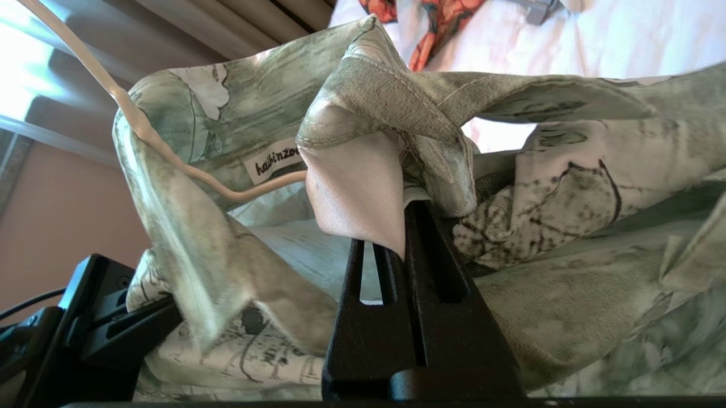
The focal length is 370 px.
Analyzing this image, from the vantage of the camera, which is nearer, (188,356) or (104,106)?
(188,356)

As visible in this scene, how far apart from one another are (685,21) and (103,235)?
1670 millimetres

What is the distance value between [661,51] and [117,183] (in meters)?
1.582

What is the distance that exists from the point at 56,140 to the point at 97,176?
0.164 m

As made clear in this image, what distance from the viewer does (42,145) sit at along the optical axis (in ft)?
3.992

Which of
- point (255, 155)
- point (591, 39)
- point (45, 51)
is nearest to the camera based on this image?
point (255, 155)

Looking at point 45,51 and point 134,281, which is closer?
point 134,281

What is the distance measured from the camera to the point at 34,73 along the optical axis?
117.6 centimetres

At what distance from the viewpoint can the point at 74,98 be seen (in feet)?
4.082

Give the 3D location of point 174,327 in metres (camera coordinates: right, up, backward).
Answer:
(-0.105, -0.066, -0.202)

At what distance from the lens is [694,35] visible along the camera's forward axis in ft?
1.327

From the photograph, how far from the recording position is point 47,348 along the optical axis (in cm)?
19.5

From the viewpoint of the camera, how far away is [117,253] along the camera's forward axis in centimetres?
138.3

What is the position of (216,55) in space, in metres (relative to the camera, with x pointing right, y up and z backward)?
(-0.614, 0.631, -1.509)

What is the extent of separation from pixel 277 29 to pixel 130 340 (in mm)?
1569

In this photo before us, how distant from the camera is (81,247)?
1.317 meters

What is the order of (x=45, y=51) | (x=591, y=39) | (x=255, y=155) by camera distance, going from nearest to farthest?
1. (x=255, y=155)
2. (x=591, y=39)
3. (x=45, y=51)

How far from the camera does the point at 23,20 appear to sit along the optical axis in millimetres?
1135

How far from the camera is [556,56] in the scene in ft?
1.688

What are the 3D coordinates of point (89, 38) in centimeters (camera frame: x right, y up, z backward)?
(-94.2, 57.8, -124.0)

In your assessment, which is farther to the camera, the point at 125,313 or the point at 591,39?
the point at 591,39

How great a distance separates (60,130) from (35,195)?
234 millimetres
